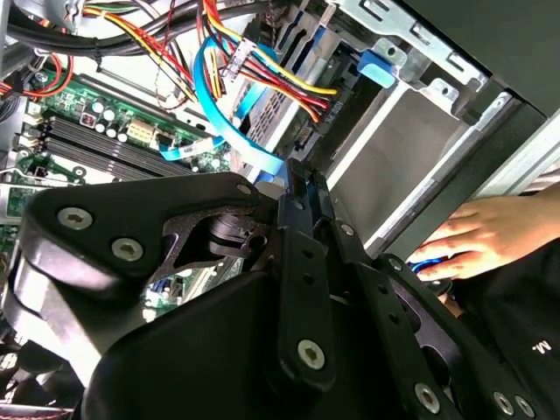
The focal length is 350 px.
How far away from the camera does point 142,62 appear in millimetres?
279

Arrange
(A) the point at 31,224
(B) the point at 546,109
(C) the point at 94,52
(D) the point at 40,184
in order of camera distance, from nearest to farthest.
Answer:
(A) the point at 31,224
(B) the point at 546,109
(C) the point at 94,52
(D) the point at 40,184

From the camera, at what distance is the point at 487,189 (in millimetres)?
427

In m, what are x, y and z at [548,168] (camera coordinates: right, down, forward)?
(0.330, -0.049, 0.419)

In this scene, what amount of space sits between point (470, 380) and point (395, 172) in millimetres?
173

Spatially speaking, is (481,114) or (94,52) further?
(94,52)

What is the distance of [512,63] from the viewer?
14.7 cm

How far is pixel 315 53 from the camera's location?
17.5 centimetres

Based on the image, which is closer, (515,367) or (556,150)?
(556,150)

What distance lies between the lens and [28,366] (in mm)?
303

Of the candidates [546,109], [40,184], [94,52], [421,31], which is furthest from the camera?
[40,184]

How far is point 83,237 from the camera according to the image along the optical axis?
6.7cm

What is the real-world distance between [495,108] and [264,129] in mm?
119

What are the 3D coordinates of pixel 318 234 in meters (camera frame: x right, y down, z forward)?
(0.015, 0.010, 0.132)

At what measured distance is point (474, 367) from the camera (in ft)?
0.285

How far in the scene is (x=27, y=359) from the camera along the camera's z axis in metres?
0.306

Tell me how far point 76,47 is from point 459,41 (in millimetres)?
217

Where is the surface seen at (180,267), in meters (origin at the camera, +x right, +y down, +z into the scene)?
(-0.029, 0.017, 0.101)

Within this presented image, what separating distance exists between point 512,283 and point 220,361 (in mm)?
735

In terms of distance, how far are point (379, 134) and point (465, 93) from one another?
0.112 metres

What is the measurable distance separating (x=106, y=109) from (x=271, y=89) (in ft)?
0.498

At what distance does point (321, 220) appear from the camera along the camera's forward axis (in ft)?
0.434

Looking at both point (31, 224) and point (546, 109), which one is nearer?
point (31, 224)
